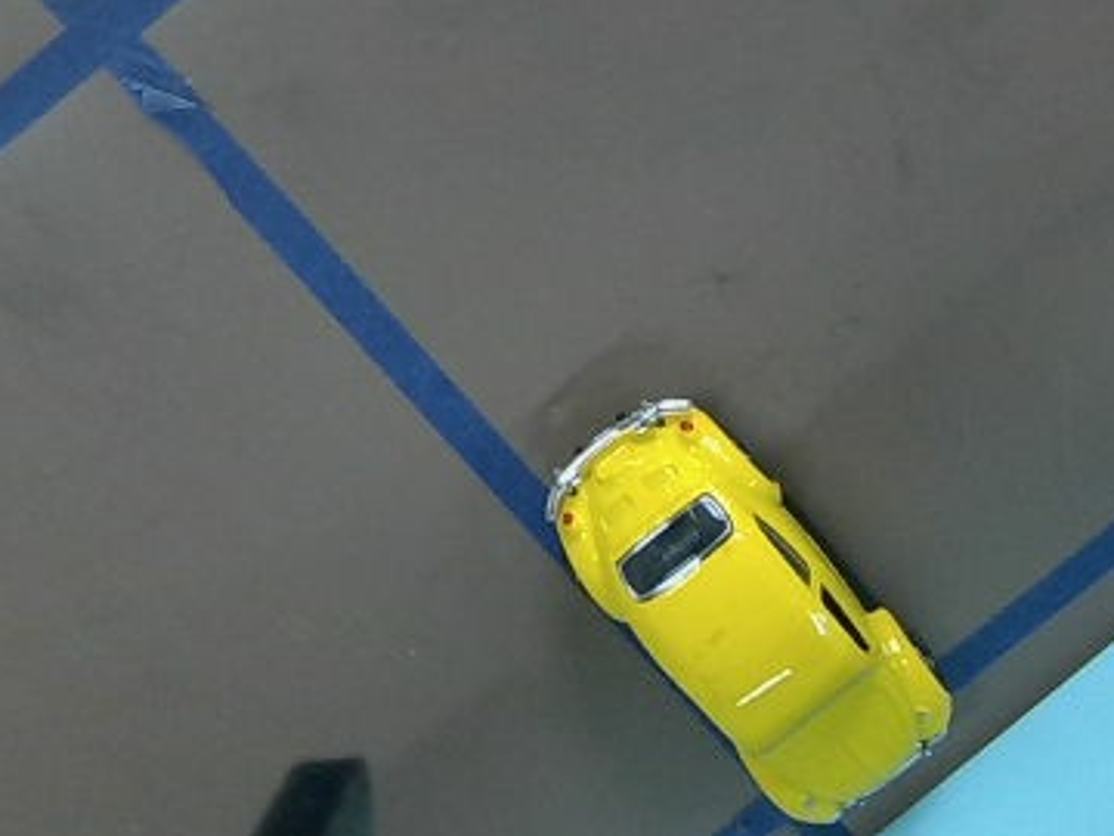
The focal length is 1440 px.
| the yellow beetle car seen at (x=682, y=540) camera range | 30 cm |
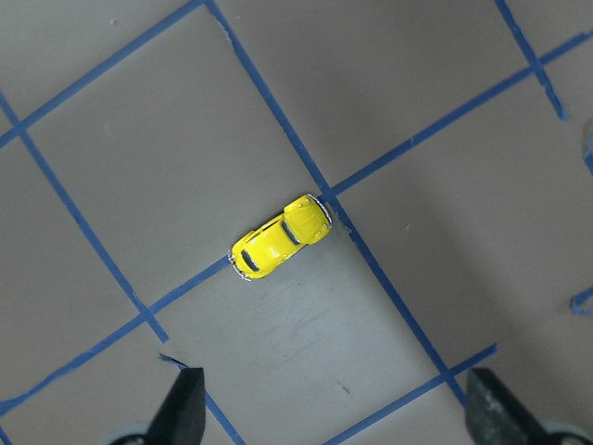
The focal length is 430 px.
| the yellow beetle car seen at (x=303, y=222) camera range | 43 cm |
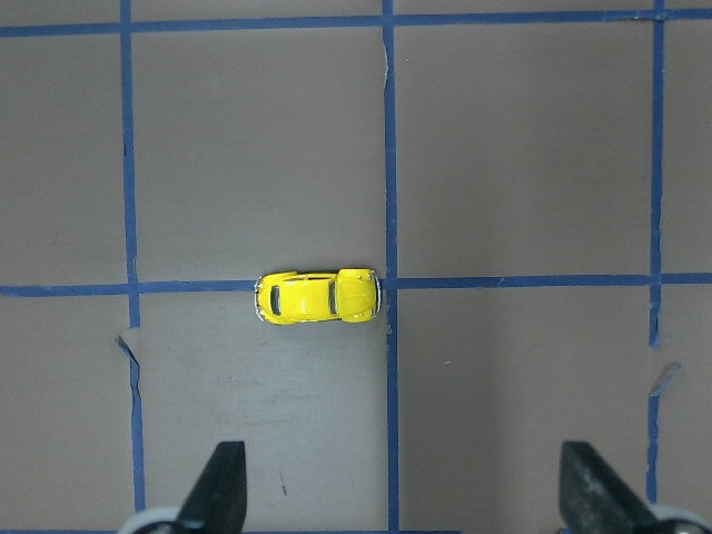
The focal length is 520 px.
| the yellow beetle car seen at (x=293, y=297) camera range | 45 cm |
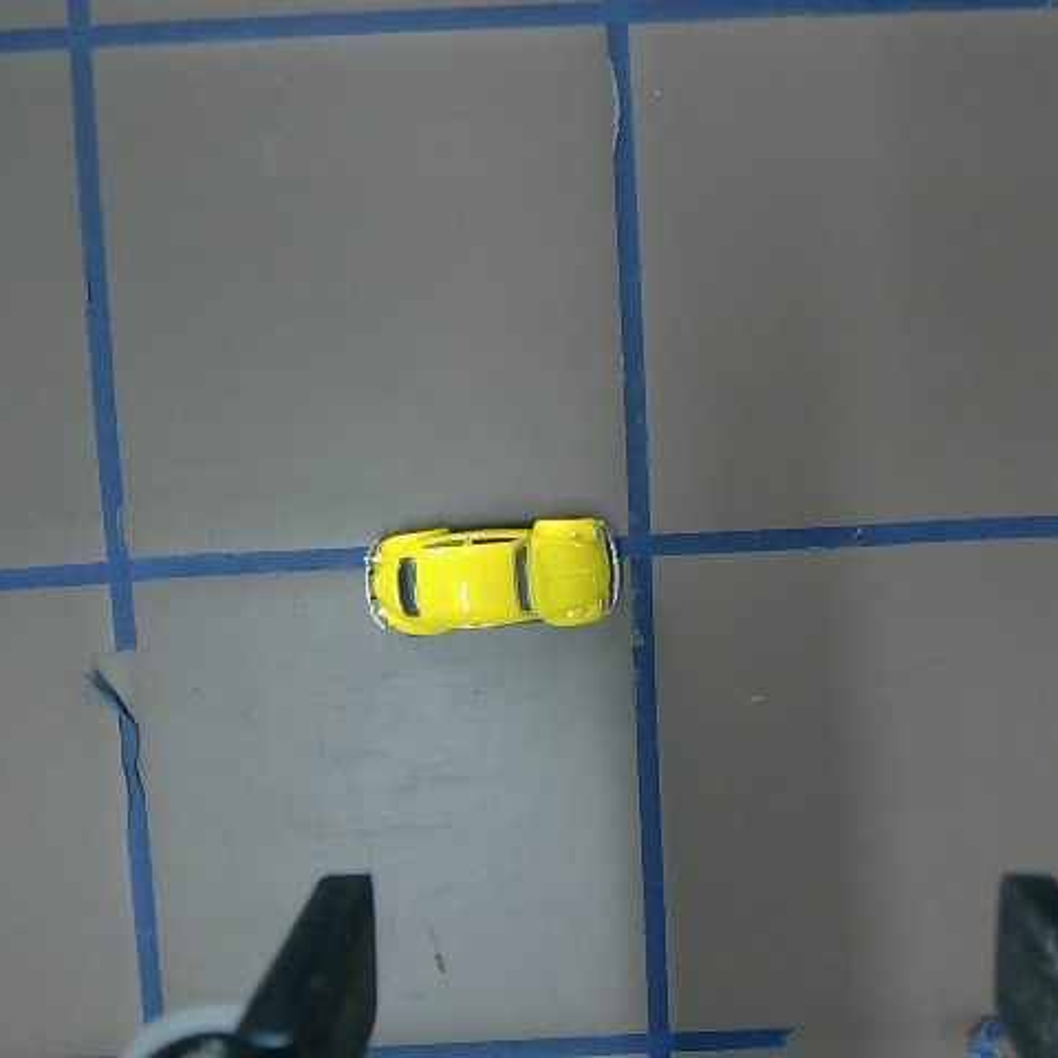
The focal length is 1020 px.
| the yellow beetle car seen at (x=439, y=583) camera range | 44 cm |
